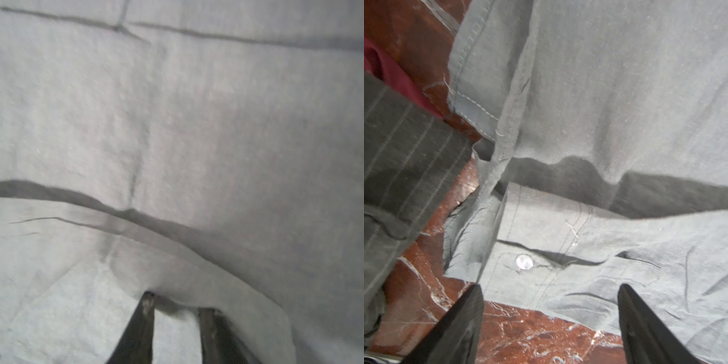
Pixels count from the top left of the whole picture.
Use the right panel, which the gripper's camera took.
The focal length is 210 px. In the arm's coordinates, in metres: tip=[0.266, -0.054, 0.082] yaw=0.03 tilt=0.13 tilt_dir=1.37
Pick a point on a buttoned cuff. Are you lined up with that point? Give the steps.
Buttoned cuff: at (559, 247)
Going straight down, the gripper lands at: (545, 229)
Offset right in the picture ≈ 0.010 m
Offset up in the picture ≈ -0.017 m
Picture right, in the arm's axes = (cos(yaw), sin(yaw)) = (cos(0.03), sin(0.03)) = (1.000, 0.030)
Picture up, in the arm's axes = (-sin(yaw), cos(yaw)) = (-0.030, 1.000)
Move = offset right * picture right + offset up * picture up = 0.010 * (1.000, 0.030) + (-0.017) * (-0.030, 1.000) = (0.011, -0.017) m
New position = tip + move = (0.266, -0.054) + (0.011, -0.017) = (0.277, -0.071) m
Distance to move = sqrt(0.011^2 + (-0.017)^2) = 0.02025 m
Lined up (within 0.02 m)? 0.02025 >= 0.02, so no
